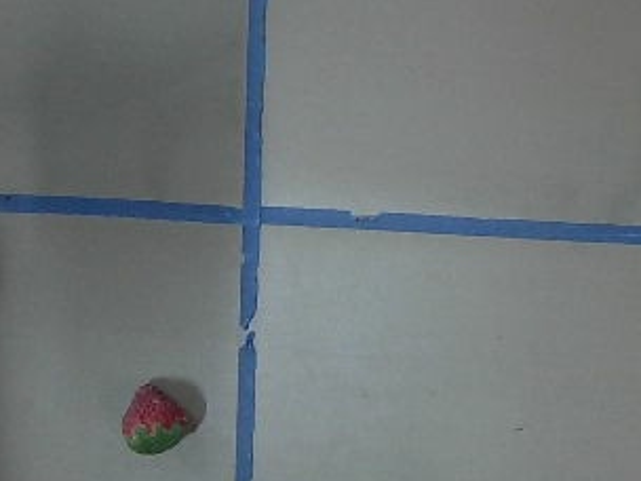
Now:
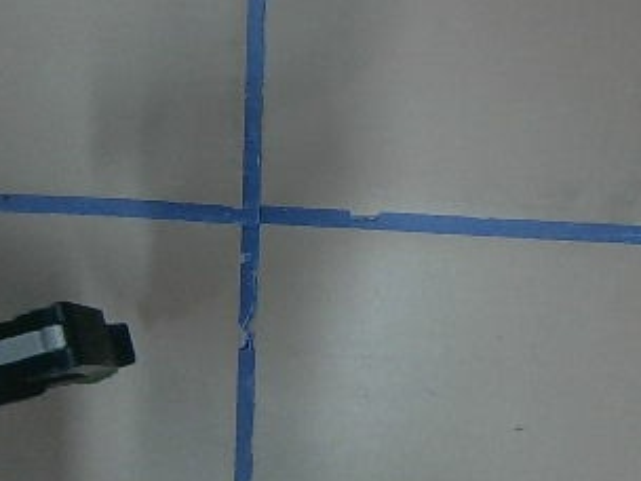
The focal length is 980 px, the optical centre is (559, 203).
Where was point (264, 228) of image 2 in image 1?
[265, 229]
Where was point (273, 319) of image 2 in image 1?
[273, 320]
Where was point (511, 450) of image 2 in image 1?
[511, 450]
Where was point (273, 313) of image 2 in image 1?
[273, 313]
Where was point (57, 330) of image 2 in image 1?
moved
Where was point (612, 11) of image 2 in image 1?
[612, 12]
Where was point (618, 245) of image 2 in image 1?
[618, 246]
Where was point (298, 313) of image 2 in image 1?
[298, 313]
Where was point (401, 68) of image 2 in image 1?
[402, 69]
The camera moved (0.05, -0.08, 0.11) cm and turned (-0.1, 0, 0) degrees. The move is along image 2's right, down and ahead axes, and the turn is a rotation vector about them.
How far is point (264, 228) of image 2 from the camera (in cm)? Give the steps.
In image 1: (265, 229)
Lens distortion: small
Corrected for the turn = (265, 229) rotated by (0.1, 0, 0) degrees = (265, 227)
Parallax in x = 265 - 264 = 1 px, too small to triangulate
Depth ~ 53.0 cm
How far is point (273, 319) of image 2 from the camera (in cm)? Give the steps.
In image 1: (273, 320)
Lens distortion: small
Corrected for the turn = (273, 320) rotated by (0.1, 0, 0) degrees = (273, 318)
Parallax in y = 318 - 319 = -1 px, too small to triangulate
Depth ~ 53.4 cm
